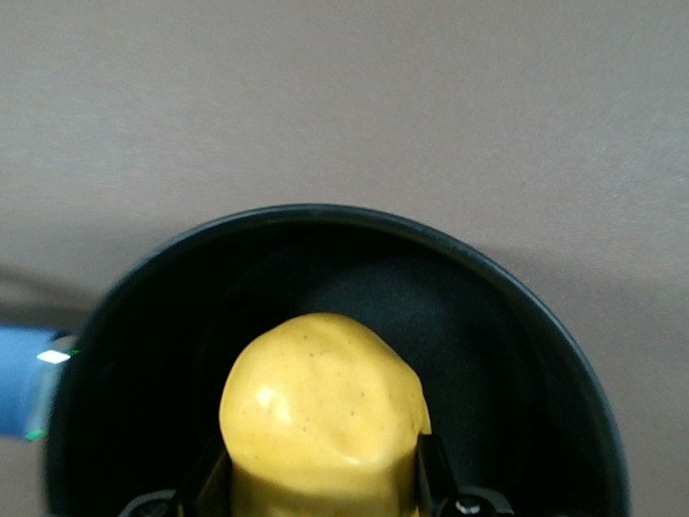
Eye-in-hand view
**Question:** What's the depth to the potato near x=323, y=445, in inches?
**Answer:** Roughly 5.1 inches.

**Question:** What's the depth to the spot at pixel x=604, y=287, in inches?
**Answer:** Roughly 8.2 inches.

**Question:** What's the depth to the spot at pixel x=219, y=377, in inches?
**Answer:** Roughly 9.1 inches.

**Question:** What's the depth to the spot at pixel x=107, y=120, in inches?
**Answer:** Roughly 9.4 inches.

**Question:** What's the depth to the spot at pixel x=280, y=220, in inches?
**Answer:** Roughly 5.5 inches.

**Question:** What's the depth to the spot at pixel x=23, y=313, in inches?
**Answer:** Roughly 9.9 inches.

